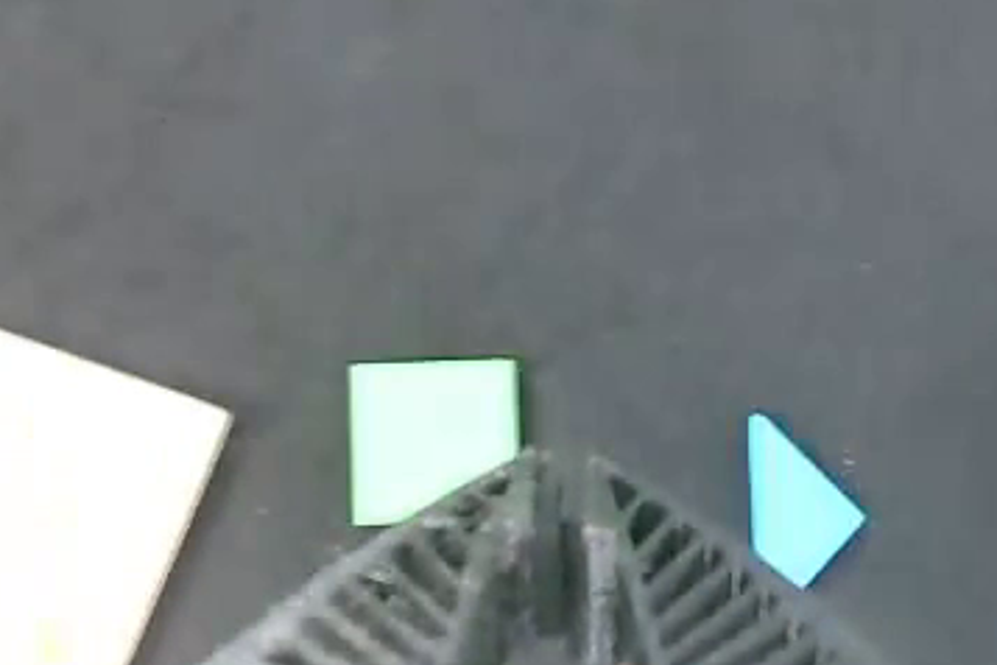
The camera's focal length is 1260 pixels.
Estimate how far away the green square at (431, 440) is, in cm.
28.4
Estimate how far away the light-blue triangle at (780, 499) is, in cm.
29.7
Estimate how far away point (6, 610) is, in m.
0.271
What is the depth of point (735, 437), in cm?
30.0
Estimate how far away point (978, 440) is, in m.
0.309
